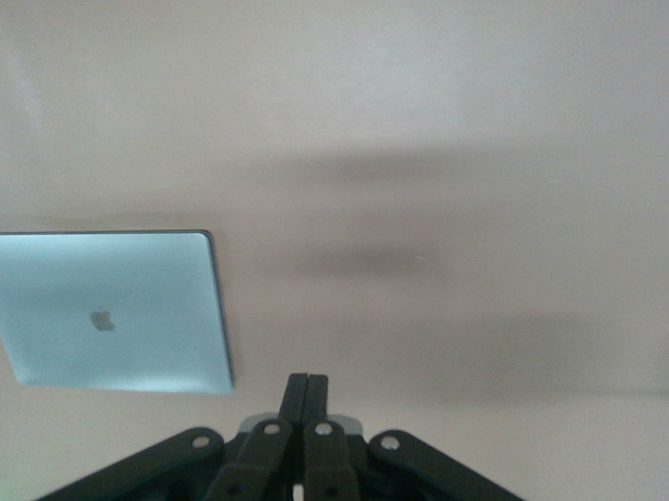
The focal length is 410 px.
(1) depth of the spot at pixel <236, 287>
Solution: 0.465 meters
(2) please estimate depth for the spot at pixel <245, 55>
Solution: 0.384 meters
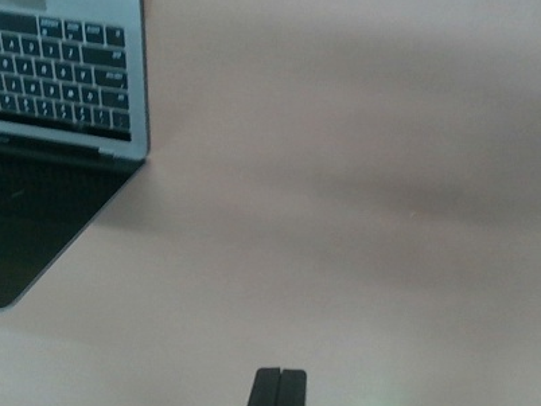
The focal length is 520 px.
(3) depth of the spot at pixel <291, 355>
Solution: 0.584 meters
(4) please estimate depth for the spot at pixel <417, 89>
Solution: 0.421 meters
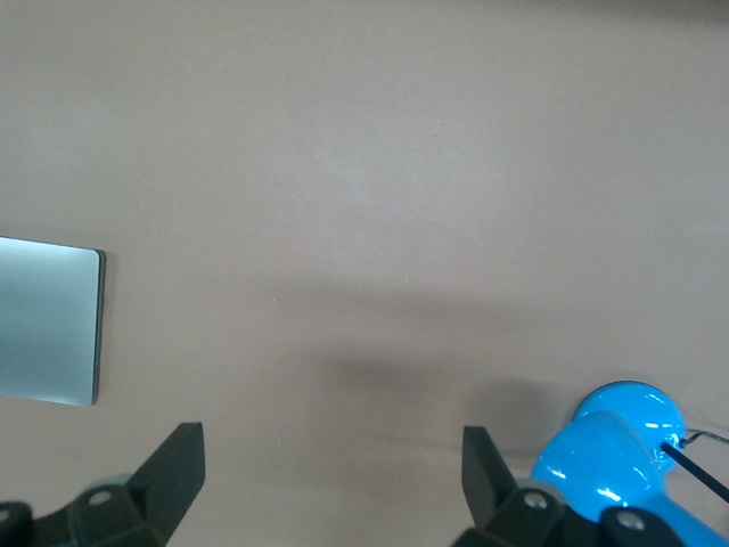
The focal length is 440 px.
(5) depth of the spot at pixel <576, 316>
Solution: 0.551 meters
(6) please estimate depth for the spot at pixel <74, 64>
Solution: 0.544 meters
